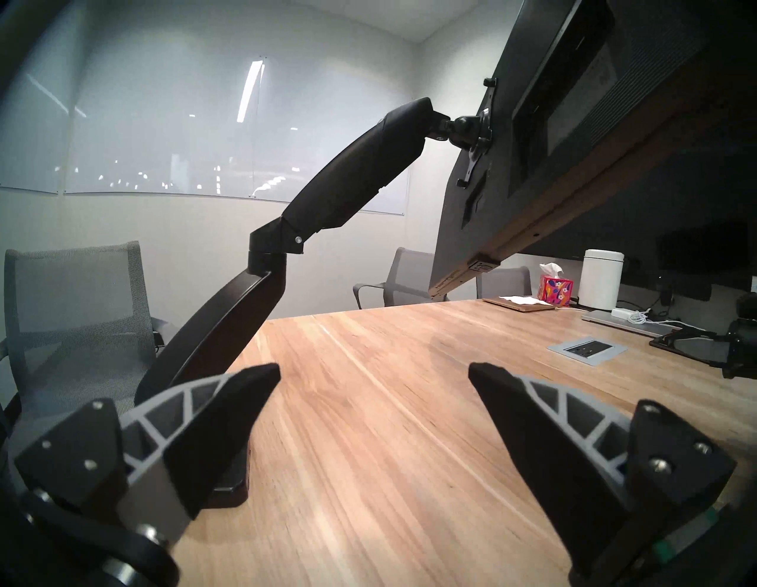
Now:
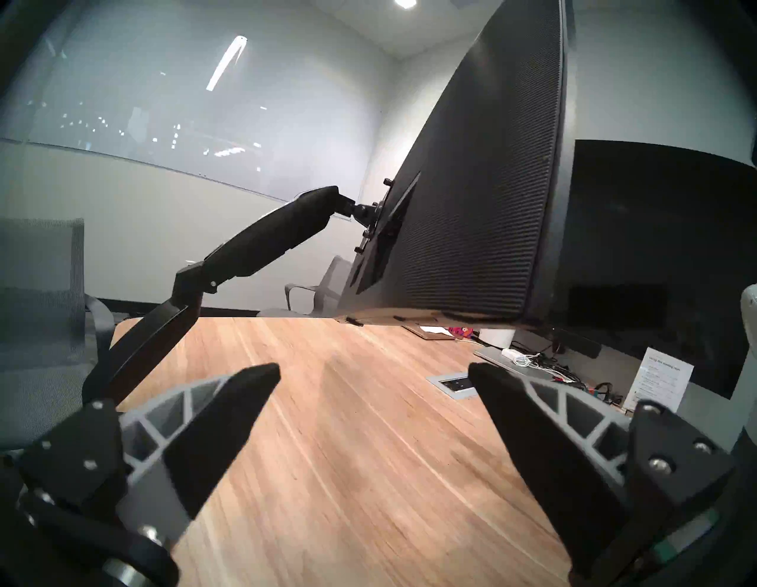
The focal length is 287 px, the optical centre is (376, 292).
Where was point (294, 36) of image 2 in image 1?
[310, 44]
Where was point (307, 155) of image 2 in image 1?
hidden
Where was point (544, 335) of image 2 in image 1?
[651, 286]
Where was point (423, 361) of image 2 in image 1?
[534, 333]
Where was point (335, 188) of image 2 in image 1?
[427, 102]
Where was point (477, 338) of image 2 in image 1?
[577, 304]
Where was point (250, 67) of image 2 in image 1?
[274, 86]
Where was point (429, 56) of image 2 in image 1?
[448, 30]
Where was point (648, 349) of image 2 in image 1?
[753, 278]
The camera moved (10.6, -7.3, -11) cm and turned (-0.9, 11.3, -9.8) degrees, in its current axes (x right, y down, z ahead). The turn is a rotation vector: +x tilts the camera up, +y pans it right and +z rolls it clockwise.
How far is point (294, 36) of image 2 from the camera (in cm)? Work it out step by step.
Match in image 1: (310, 44)
Lens distortion: too large to triangulate
Depth ≈ 215.3 cm
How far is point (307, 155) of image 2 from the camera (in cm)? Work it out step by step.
Match in image 1: hidden, so can't triangulate
Depth ≈ 258.0 cm
